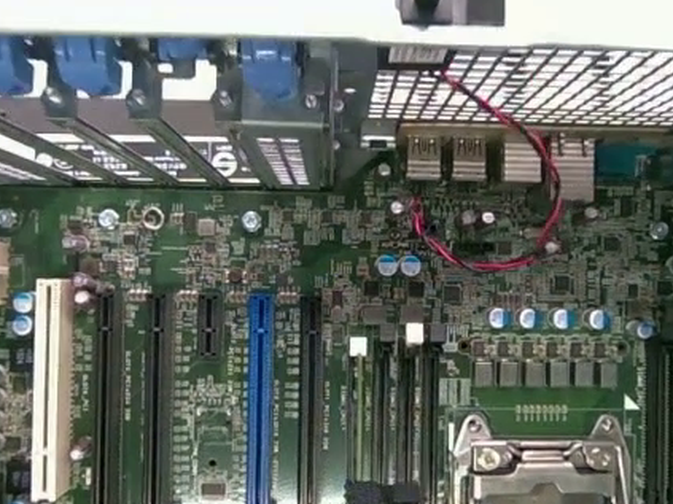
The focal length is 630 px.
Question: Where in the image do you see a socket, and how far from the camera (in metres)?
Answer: column 540, row 492, 0.255 meters

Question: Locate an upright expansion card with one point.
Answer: I don't see the upright expansion card anywhere in the frame.

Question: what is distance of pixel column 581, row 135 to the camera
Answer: About 0.235 meters.

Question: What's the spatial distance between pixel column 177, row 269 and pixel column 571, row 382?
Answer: The distance is about 0.172 meters.

